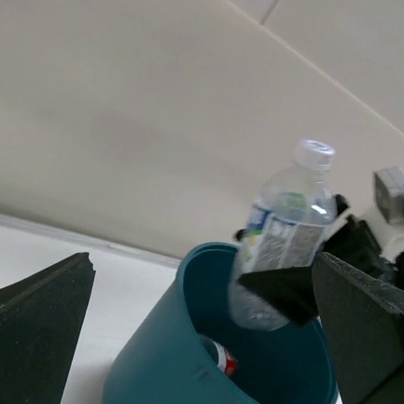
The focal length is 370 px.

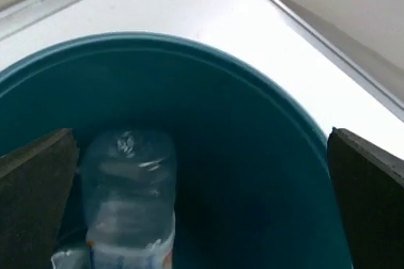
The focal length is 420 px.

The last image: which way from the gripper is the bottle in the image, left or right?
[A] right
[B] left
[B] left
